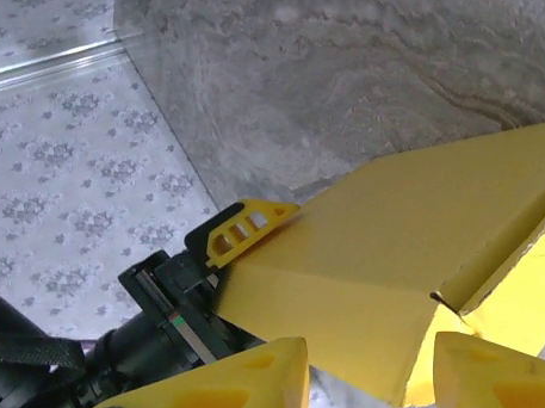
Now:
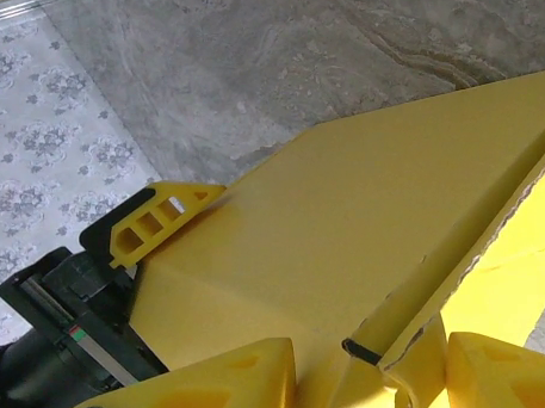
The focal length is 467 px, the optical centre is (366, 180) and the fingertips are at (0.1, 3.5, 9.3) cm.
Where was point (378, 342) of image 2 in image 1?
[457, 296]
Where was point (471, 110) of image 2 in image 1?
[516, 144]
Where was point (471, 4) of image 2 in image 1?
[516, 58]
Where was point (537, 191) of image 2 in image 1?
out of view
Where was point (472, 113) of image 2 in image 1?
[517, 146]
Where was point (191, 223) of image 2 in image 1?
[270, 235]
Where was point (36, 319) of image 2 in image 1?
[146, 305]
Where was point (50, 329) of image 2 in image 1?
[156, 314]
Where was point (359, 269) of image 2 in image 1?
[434, 250]
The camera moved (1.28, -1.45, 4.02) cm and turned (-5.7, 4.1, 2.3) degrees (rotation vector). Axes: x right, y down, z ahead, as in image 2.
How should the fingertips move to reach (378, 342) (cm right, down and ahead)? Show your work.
In image 1: (457, 296)
Lens distortion: small
With the camera's turn undone = (457, 296) rotated by (5.7, -4.1, -2.3) degrees = (425, 244)
Parallax in y = 244 - 342 = -98 px
Pixels from centre = 244 - 180 = 64 px
Depth = (focal length * move down - pixels from centre * move ahead) / parallax = (467 * (-1.45) - 64 * 4.02) / (-98) = (-677.15 - 257.28) / (-98) = -934.43 / (-98) = 9.5 cm
Right of the camera = (x - centre x) * depth / focal length = (378 - 366) * 9.5 / 467 = 0.2 cm
Down from the camera = (y - centre y) * depth / focal length = (342 - 180) * 9.5 / 467 = 3.3 cm
Offset = (right, down, depth) - fingertips = (0.2, 3.3, 9.5) - (0.1, 3.5, 9.3) = (0.1, -0.2, 0.2) cm
If I closed now, would that point be between the fingertips? yes
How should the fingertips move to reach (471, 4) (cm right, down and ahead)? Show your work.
In image 1: (516, 58)
Lens distortion: small
With the camera's turn undone = (516, 58) rotated by (5.7, -4.1, -2.3) degrees = (478, 4)
Parallax in x = 478 - 471 = 7 px, too small to triangulate
Estimated depth ≈ 18.3 cm
Right of the camera = (x - centre x) * depth / focal length = (471 - 366) * 18.3 / 467 = 4.1 cm
Down from the camera = (y - centre y) * depth / focal length = (4 - 180) * 18.3 / 467 = -6.9 cm
Offset = (right, down, depth) - fingertips = (4.1, -6.9, 18.3) - (0.1, 3.5, 9.3) = (4.0, -10.4, 9.0) cm
If I closed now, would that point be between the fingertips? no
